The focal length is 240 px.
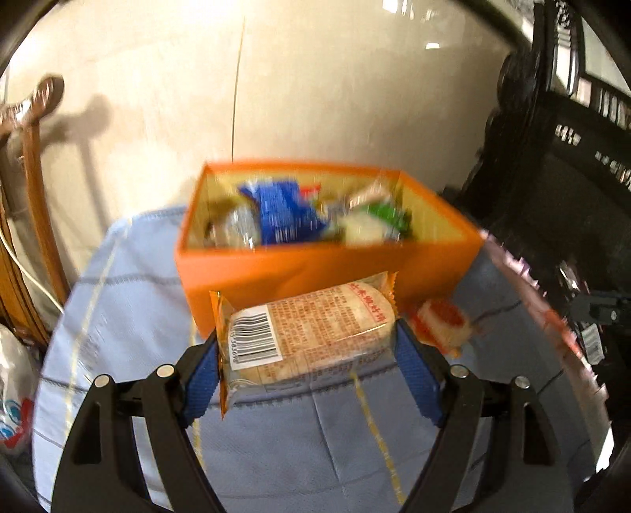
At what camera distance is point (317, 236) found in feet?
0.93

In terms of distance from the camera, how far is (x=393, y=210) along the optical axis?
0.36 m

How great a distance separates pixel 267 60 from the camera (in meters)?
0.26

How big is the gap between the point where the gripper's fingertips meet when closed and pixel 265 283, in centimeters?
6.6

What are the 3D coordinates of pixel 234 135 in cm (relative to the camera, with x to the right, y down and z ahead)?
(-12.0, -19.4, 32.9)

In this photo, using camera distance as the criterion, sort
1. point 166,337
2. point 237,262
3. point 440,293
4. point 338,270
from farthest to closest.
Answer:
point 440,293 > point 166,337 > point 338,270 > point 237,262

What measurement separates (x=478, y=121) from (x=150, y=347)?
70.1 centimetres

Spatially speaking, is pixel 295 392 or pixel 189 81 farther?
pixel 189 81

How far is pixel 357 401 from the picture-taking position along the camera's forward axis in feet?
0.71

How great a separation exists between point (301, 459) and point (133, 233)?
17.86 inches

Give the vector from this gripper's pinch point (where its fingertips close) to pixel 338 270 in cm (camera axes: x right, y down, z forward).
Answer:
(2.2, -2.6, 6.5)

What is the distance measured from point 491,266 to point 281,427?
1.628 ft

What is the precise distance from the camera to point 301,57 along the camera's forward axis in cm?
26.5

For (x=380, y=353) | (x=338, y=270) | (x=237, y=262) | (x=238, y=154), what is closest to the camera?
(x=380, y=353)

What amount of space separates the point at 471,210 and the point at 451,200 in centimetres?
5.4

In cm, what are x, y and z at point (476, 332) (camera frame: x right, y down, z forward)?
(24.6, 11.0, 28.9)

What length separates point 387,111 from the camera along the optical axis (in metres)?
0.34

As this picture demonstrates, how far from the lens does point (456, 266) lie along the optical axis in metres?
0.26

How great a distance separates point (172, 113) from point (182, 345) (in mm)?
331

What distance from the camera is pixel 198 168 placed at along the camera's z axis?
0.35 m

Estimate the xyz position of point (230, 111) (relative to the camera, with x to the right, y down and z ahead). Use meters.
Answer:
(-0.123, -0.223, 0.302)

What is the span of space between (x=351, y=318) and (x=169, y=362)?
0.742 ft

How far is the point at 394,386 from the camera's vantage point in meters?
0.23

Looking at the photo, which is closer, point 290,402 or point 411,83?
point 290,402

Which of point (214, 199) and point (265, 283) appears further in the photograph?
point (214, 199)

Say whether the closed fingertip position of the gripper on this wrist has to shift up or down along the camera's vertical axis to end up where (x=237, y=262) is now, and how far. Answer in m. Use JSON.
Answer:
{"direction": "up", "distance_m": 0.033}

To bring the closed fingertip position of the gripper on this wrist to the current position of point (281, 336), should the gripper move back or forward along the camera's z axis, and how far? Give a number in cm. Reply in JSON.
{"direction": "back", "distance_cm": 2.7}
